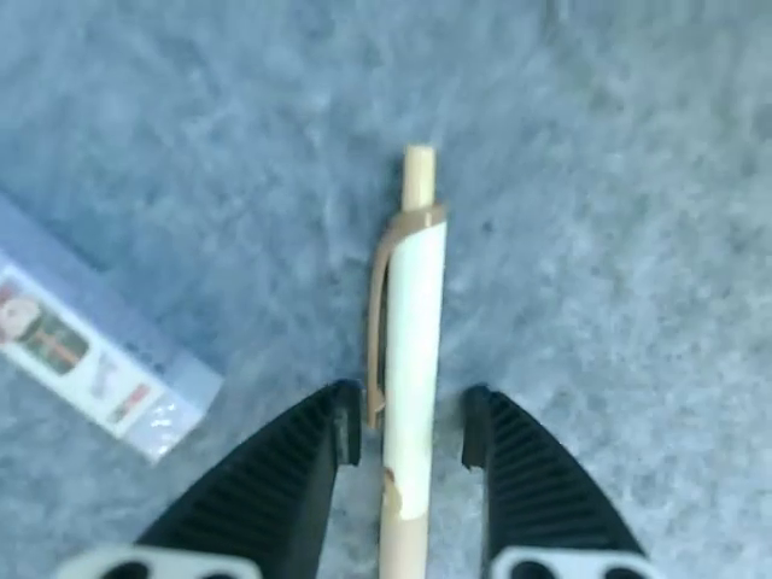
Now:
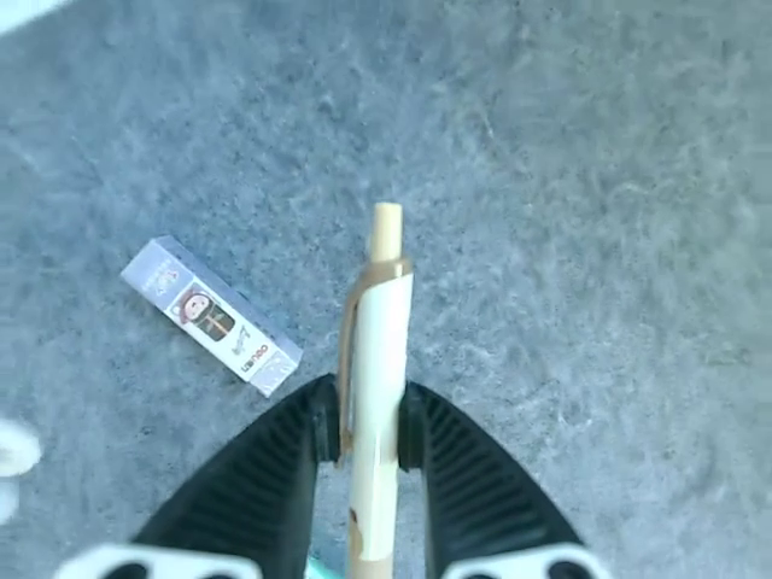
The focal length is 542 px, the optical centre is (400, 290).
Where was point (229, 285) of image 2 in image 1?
[94, 268]
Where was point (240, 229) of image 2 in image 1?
[108, 175]
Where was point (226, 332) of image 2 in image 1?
[75, 360]
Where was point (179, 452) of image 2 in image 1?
[43, 509]
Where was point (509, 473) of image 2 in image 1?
on the gripper
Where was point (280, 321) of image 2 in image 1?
[182, 331]
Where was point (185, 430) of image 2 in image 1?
[47, 479]
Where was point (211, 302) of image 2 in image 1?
[43, 310]
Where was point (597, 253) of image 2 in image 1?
[725, 244]
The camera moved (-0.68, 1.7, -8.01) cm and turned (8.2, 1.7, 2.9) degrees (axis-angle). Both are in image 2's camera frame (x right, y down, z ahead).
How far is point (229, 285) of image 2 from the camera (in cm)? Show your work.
In image 1: (94, 268)
Lens distortion: small
With the camera's turn undone = (94, 268) rotated by (-8.2, -1.7, -2.9) degrees = (72, 362)
Parallax in x = 72 - 229 = -157 px
Pixels from centre = 72 - 400 = -328 px
Depth = (focal length * move right - pixels from centre * move ahead) / parallax = (542 * (-0.68) - (-328) * (-8.01)) / (-157) = (-368.56 - 2627.28) / (-157) = -2995.84 / (-157) = 19.1 cm
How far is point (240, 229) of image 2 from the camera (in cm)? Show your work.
In image 1: (108, 175)
Lens distortion: small
With the camera's turn undone = (108, 175) rotated by (-8.2, -1.7, -2.9) degrees = (89, 268)
Parallax in x = 89 - 240 = -151 px
Pixels from centre = 89 - 400 = -311 px
Depth = (focal length * move right - pixels from centre * move ahead) / parallax = (542 * (-0.68) - (-311) * (-8.01)) / (-151) = (-368.56 - 2491.11) / (-151) = -2859.67 / (-151) = 18.9 cm
